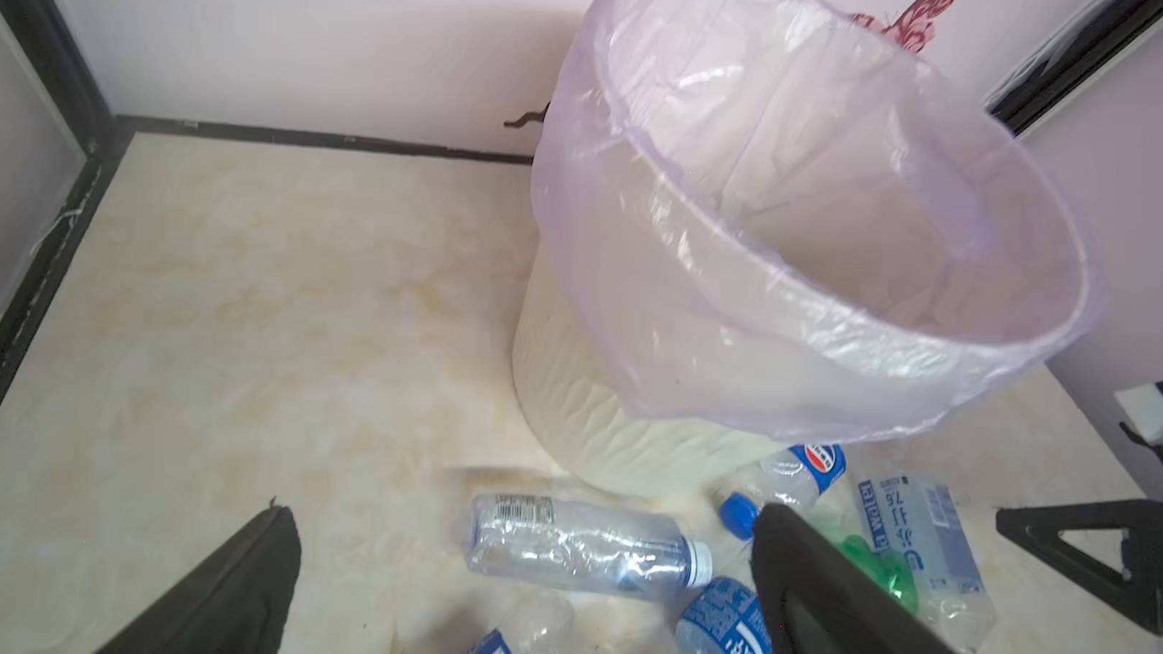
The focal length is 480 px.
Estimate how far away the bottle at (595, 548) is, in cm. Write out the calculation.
Real span ≈ 18.1 cm
Edge pixels: (472, 531), (712, 565)
Apparent span = √((712 − 472)² + (565 − 531)²) = 242 px
Depth = focal length × real span / apparent span = 480 × 18.1 / 242 = 35.9 cm
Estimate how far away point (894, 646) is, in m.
0.061
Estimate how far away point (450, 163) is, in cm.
60.1
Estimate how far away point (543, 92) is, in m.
0.611
